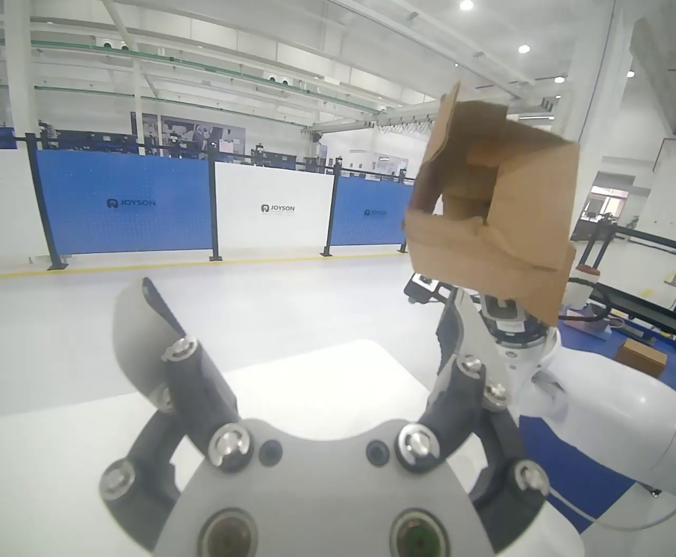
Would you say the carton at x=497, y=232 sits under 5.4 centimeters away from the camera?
no
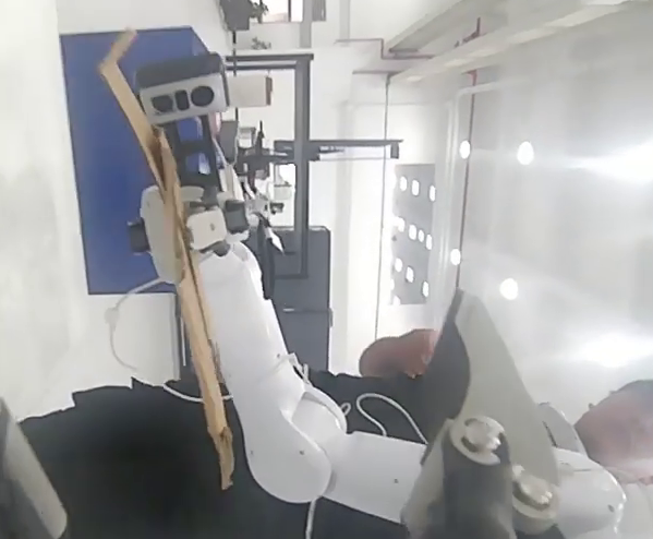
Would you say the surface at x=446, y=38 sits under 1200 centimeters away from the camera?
yes
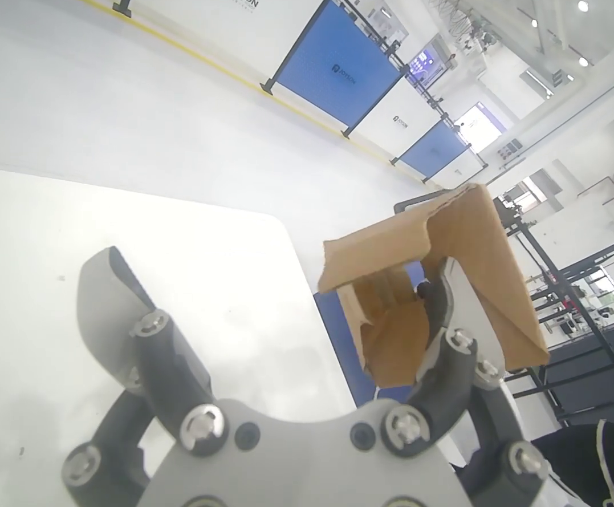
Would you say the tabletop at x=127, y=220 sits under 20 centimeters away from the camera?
no
